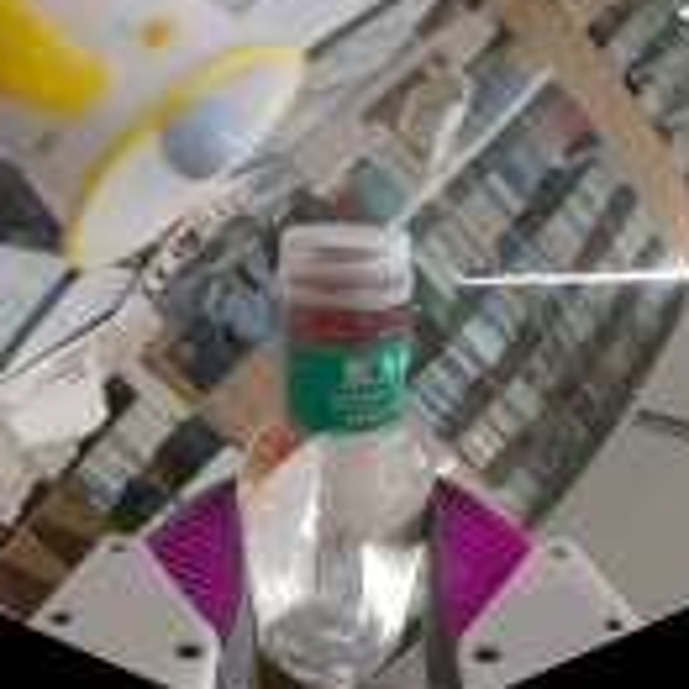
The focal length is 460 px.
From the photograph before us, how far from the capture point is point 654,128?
2706 millimetres

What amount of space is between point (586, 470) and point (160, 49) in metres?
3.423

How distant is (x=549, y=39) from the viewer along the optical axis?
2.411 meters

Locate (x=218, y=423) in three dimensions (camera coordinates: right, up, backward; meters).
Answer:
(-0.642, -0.412, -2.281)

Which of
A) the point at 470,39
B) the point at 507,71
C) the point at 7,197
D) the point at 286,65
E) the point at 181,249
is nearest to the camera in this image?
the point at 286,65

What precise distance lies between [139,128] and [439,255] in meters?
2.471

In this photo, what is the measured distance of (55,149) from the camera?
8.8 centimetres

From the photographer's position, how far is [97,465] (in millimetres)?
2198

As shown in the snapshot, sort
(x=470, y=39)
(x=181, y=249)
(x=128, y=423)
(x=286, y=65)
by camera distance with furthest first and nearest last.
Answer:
(x=128, y=423) > (x=470, y=39) > (x=181, y=249) > (x=286, y=65)

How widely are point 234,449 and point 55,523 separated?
122.7 centimetres

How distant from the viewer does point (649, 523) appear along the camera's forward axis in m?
2.249

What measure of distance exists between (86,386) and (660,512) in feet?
9.974

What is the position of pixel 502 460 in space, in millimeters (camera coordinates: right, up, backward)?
(985, -741, -2716)

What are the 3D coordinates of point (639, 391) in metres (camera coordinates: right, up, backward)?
(2.170, -0.403, -2.883)

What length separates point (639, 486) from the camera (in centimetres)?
248.9

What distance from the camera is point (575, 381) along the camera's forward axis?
277.1cm

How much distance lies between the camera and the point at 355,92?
77.3 cm

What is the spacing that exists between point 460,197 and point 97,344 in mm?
2190

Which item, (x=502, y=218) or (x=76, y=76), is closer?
(x=76, y=76)

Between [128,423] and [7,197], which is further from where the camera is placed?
[128,423]

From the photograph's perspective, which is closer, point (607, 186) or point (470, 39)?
point (470, 39)

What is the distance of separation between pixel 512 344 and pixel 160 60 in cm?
274.2

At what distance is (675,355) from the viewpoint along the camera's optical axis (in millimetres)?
2840
